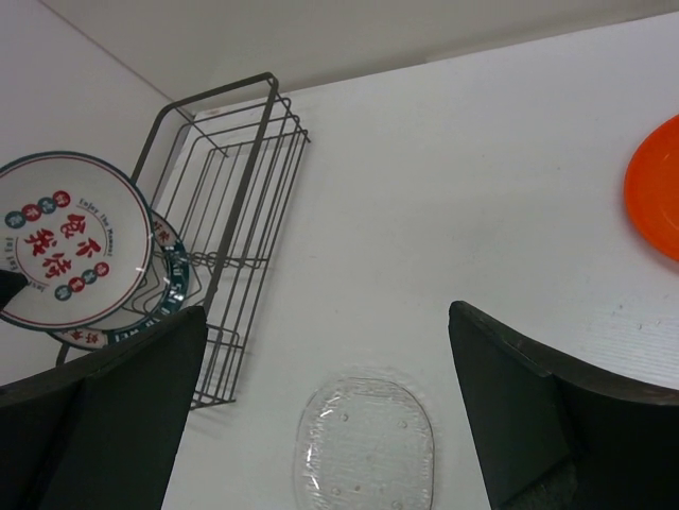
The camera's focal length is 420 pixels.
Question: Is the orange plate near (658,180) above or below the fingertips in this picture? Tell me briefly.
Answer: The orange plate near (658,180) appears above the fingertips in the picture.

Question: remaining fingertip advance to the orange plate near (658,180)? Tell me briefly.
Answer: Still 6.9 inches.

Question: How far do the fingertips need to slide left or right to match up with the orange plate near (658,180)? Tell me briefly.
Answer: For the orange plate near (658,180): 10.1 inches right.

